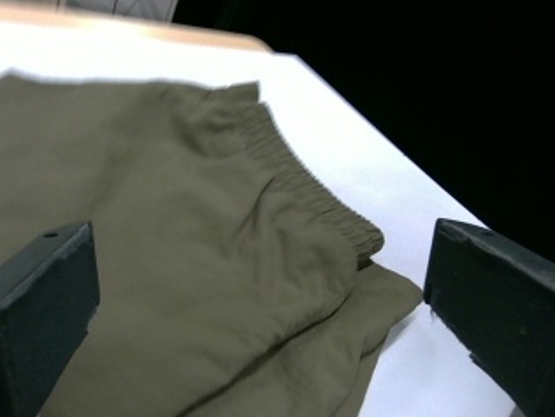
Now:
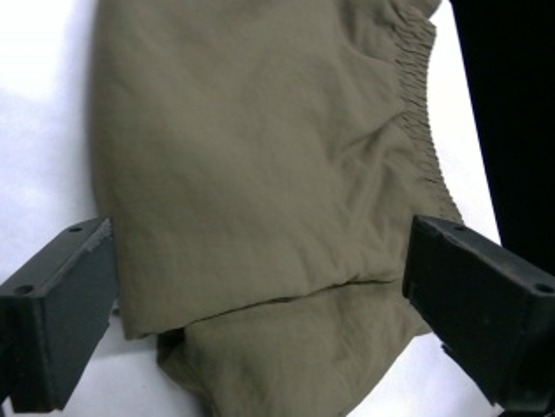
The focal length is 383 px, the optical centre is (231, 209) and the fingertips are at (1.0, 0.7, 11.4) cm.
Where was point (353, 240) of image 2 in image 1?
[268, 307]
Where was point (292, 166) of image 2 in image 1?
[190, 284]
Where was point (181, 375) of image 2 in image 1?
out of view
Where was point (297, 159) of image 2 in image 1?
[193, 275]
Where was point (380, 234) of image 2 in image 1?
[298, 285]
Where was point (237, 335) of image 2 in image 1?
out of view
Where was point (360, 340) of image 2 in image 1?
[308, 385]
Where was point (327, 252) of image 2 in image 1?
[239, 338]
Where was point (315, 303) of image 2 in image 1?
[258, 377]
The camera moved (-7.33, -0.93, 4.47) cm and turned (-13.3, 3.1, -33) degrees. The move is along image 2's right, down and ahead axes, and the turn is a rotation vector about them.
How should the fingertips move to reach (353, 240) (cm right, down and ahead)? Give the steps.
In image 1: (268, 307)
Lens distortion: small
Corrected for the turn = (268, 307) rotated by (13.3, -3.1, 33) degrees = (215, 219)
Disparity in x = 215 − 353 = -138 px
Pixels from centre = 215 − 231 = -16 px
Depth = (focal length × move right − pixels from centre × move ahead) ÷ disparity = (383 × (-7.33) − (-16) × 4.47) ÷ (-138) = (-2807.39 − (-71.52)) ÷ (-138) = -2735.87 ÷ (-138) = 19.8 cm
Right of the camera = (x − centre x) × depth ÷ focal length = (353 − 231) × 19.8 ÷ 383 = 6.3 cm
Down from the camera = (y − centre y) × depth ÷ focal length = (240 − 209) × 19.8 ÷ 383 = 1.6 cm
Offset = (right, down, depth) − fingertips = (6.3, 1.6, 19.8) − (1.0, 0.7, 11.4) = (5.3, 0.9, 8.4) cm
Between the fingers? no
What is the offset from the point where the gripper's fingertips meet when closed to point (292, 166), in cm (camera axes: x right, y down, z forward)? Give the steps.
In image 1: (190, 284)
Lens distortion: small
Corrected for the turn = (190, 284) rotated by (13.3, -3.1, 33) degrees = (161, 159)
Disparity in x = 161 − 292 = -131 px
Pixels from centre = 161 − 231 = -70 px
Depth = (focal length × move right − pixels from centre × move ahead) ÷ disparity = (383 × (-7.33) − (-70) × 4.47) ÷ (-131) = (-2807.39 − (-312.9)) ÷ (-131) = -2494.49 ÷ (-131) = 19.0 cm
Right of the camera = (x − centre x) × depth ÷ focal length = (292 − 231) × 19.0 ÷ 383 = 3.0 cm
Down from the camera = (y − centre y) × depth ÷ focal length = (166 − 209) × 19.0 ÷ 383 = -2.1 cm
Offset = (right, down, depth) − fingertips = (3.0, -2.1, 19.0) − (1.0, 0.7, 11.4) = (2.0, -2.8, 7.6) cm
Between the fingers? no
